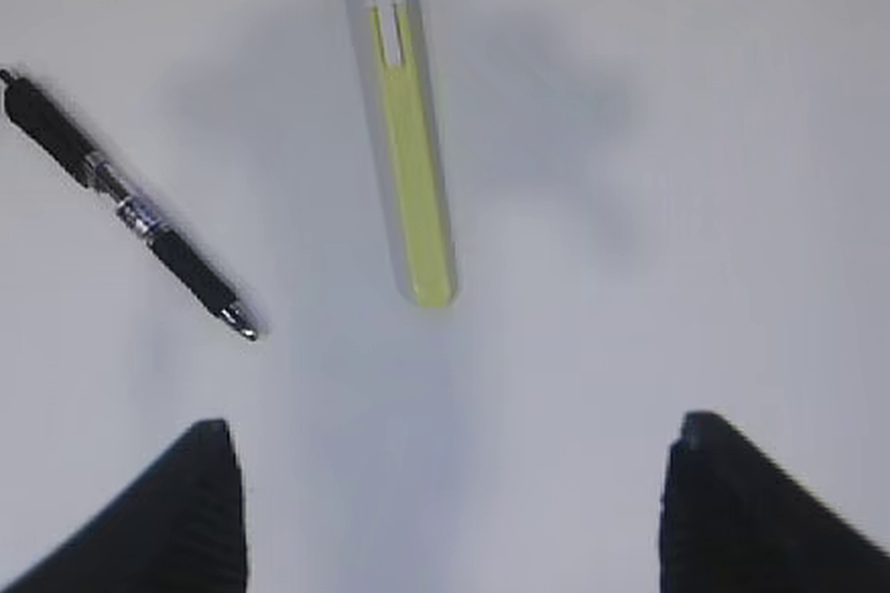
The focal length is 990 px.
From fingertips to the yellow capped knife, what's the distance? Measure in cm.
It measures 26.2 cm.
